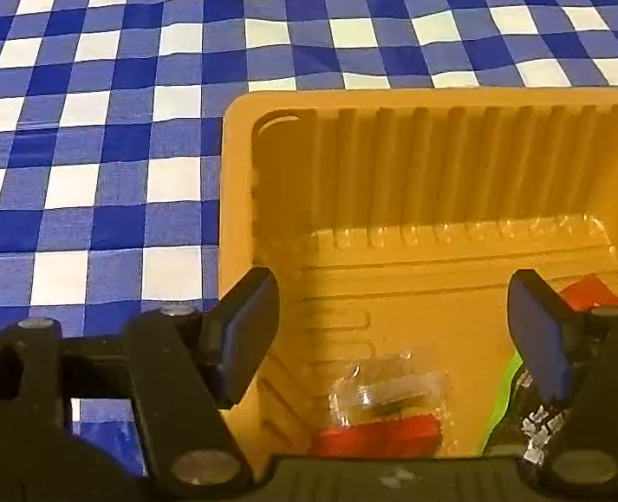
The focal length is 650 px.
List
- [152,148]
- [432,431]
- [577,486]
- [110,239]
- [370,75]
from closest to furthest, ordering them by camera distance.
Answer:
[577,486], [432,431], [110,239], [152,148], [370,75]

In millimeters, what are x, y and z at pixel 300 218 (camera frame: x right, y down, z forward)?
(-4, -14, 292)

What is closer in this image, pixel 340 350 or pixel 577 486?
pixel 577 486

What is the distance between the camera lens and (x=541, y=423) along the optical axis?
21.7cm

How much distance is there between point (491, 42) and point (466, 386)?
0.748 ft

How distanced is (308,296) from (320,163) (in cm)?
5.8

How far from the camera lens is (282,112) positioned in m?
0.260

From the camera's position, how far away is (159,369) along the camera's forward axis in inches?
3.45

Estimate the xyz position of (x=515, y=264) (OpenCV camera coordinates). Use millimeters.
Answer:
(96, 8, 294)

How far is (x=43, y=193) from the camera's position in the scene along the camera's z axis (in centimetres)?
31.4

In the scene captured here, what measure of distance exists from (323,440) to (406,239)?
10.7cm

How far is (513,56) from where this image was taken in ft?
1.216

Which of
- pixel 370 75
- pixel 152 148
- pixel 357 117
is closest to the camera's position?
pixel 357 117

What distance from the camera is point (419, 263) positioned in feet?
0.967

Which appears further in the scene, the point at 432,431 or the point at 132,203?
the point at 132,203

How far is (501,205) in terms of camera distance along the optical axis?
0.301 metres

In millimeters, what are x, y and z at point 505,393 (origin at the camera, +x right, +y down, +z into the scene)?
(69, 54, 225)

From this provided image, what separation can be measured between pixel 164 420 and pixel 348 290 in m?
0.214

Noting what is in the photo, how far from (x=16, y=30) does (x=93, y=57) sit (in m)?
0.069

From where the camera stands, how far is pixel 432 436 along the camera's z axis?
23.9 centimetres

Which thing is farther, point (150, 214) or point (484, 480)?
point (150, 214)

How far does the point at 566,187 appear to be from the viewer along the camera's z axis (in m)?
0.298
